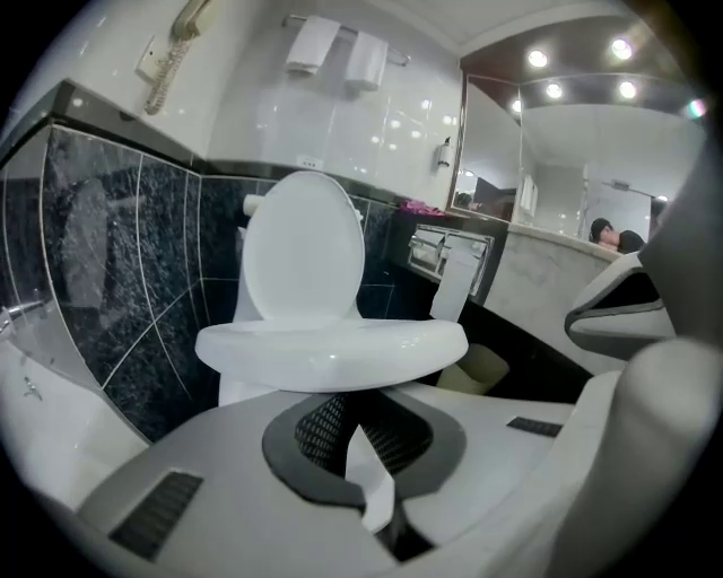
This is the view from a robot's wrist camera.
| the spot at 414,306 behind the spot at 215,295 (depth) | 46.1 centimeters |
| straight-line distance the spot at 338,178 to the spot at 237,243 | 48.2 centimeters |
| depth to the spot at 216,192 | 48.1 centimeters |
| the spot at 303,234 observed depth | 46.9 centimeters |
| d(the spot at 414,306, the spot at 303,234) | 84.9 centimeters |
